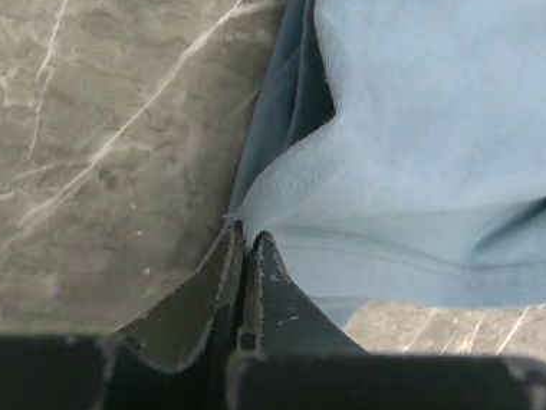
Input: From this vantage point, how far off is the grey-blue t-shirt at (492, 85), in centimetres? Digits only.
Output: 25.2
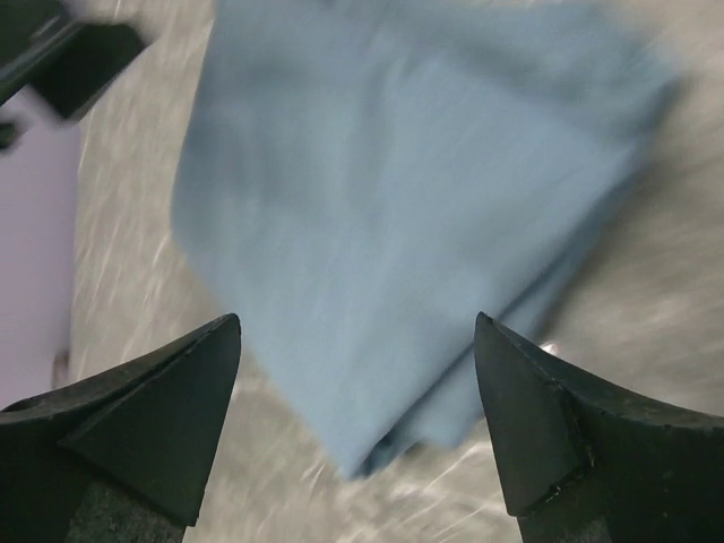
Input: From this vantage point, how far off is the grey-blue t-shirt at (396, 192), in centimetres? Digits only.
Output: 25.6
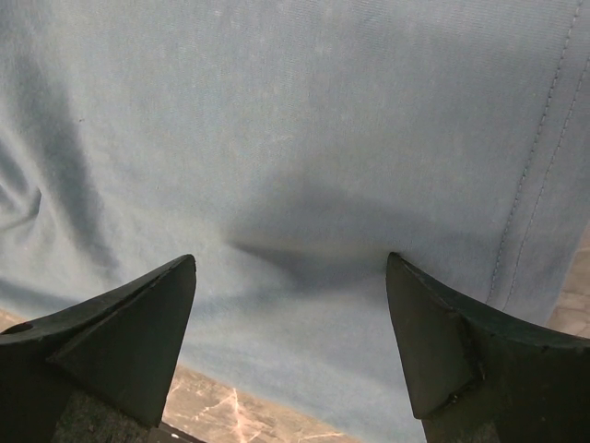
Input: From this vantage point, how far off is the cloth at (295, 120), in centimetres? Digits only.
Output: 13.7
